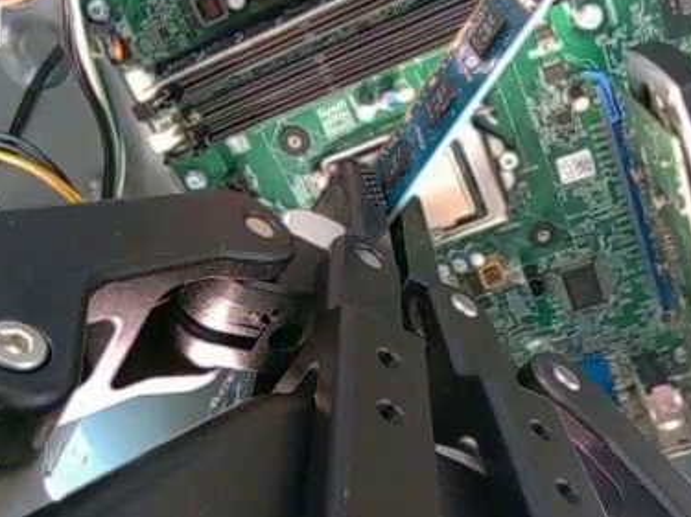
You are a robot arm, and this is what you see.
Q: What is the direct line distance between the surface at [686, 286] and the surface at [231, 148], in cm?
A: 17.1 centimeters
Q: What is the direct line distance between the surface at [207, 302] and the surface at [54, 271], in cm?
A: 3.0 centimeters
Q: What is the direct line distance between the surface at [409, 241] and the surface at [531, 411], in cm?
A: 5.3 centimeters
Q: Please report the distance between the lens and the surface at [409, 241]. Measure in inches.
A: 5.8 inches
